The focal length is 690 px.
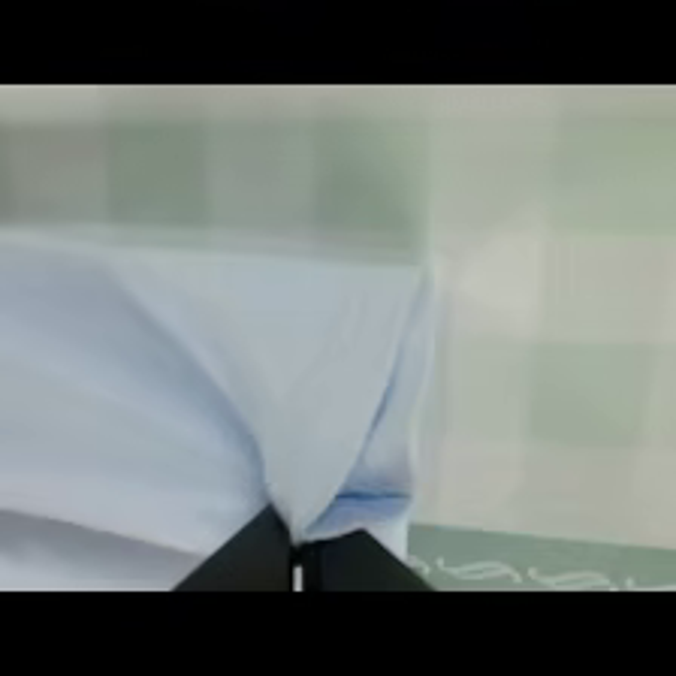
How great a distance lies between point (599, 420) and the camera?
0.26m

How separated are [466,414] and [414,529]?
54 millimetres

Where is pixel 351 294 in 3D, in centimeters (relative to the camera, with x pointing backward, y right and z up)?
(-26.1, 2.2, 3.1)

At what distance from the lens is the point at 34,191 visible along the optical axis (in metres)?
0.28

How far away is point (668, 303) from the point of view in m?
0.24

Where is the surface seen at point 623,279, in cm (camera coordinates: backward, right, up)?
(-24.4, 11.6, 3.4)

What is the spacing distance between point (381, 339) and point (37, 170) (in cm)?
15.2

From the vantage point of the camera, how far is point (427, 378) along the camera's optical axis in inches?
10.50

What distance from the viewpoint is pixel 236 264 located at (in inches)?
10.49

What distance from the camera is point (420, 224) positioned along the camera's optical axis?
251 millimetres

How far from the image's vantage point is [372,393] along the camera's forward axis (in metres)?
0.27

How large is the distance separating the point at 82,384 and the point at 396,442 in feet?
0.43

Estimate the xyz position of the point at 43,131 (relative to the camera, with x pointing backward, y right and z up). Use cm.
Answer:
(-27.0, -9.7, 9.5)

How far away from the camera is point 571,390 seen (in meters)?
0.26

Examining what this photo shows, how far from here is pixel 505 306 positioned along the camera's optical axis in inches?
10.01

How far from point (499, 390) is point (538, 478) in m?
0.04

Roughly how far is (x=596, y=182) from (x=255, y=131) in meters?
0.12

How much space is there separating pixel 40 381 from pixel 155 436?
5.3cm
